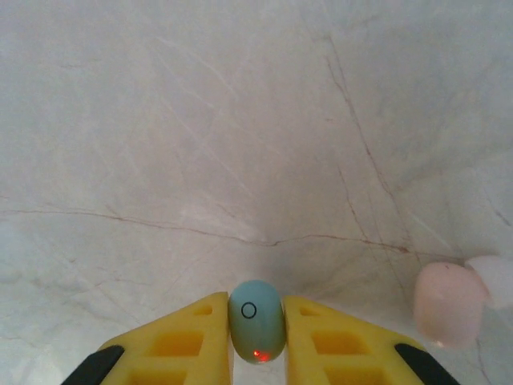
Q1. What's the left-right separation from the fingertips to the salmon pink earbud? Measure in millimeters.
A1. Right: 46 millimetres.

Q2. What up/down adjustment of the end effector, in its own frame, centers it on the salmon pink earbud? Measure in millimeters.
A2. Up: 15 millimetres.

Q3. How far does the camera sit from the salmon pink earbud? Measure in millimeters.
A3. ~75 millimetres.

